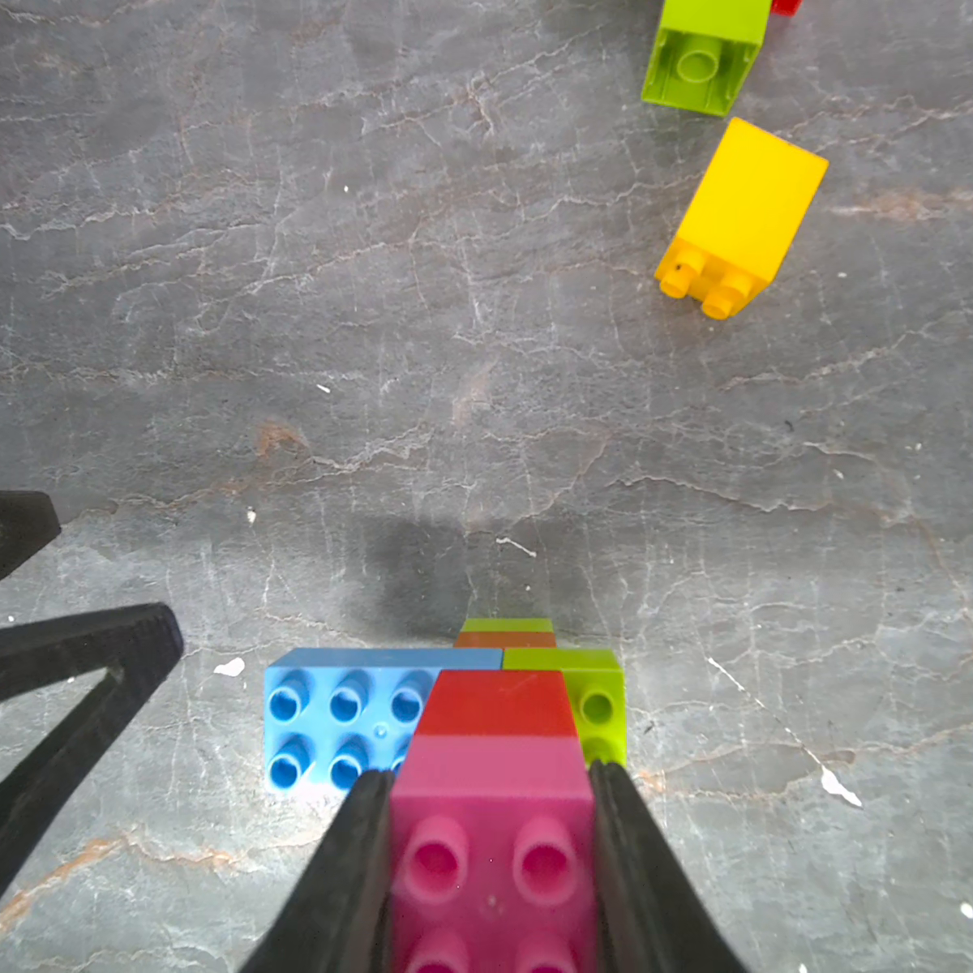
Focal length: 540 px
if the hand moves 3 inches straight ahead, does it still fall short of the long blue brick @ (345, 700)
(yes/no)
No.
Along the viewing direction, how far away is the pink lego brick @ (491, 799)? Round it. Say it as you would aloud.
Three inches.
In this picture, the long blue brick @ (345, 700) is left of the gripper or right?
Left.
